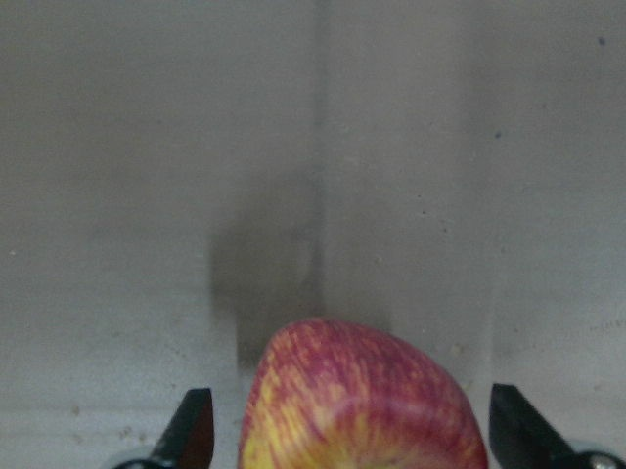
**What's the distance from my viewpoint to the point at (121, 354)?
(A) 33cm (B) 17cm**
(B) 17cm

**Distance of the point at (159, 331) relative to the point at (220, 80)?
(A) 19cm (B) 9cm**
(B) 9cm

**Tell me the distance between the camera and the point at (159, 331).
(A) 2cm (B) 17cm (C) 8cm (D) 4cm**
(B) 17cm

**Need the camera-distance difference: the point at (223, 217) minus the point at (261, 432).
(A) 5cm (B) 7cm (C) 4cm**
(A) 5cm

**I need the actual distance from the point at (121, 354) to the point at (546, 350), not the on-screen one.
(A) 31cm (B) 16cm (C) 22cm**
(B) 16cm

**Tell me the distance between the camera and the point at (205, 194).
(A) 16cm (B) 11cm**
(A) 16cm

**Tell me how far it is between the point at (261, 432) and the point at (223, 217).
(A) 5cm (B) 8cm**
(B) 8cm

